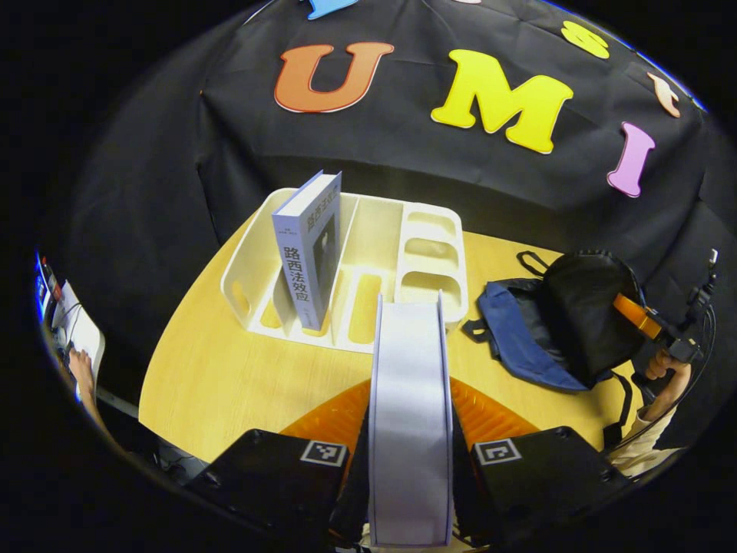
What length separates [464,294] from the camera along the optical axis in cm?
31.8

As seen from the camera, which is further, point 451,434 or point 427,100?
point 427,100

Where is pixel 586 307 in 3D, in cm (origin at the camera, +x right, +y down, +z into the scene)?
(39.8, 6.7, 32.1)

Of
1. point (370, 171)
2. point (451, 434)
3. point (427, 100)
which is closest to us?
point (451, 434)

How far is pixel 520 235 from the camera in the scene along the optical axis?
2.239ft

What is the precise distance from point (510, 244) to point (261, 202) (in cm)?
83.5

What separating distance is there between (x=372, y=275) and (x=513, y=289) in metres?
0.32

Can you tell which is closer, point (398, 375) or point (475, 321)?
point (398, 375)

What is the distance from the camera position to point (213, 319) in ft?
1.32

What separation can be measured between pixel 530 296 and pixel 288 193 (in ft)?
1.91

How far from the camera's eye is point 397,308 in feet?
0.47

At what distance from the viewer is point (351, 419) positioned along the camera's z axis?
9.4cm

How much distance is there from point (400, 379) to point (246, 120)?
2.586 feet

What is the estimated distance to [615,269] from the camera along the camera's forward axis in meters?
0.26

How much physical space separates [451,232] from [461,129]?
1.171 ft

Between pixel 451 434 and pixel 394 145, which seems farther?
pixel 394 145

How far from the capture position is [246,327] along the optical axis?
1.285 ft

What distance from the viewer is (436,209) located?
40.6 centimetres

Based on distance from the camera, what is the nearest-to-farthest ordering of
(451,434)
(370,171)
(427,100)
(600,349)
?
(451,434), (600,349), (427,100), (370,171)

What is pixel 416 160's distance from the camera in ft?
1.86

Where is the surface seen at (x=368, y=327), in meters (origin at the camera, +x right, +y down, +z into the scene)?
(-0.001, 0.101, 0.421)

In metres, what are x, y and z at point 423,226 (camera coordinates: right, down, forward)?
(0.091, -0.098, 0.402)

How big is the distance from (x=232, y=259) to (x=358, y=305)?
24.3 cm
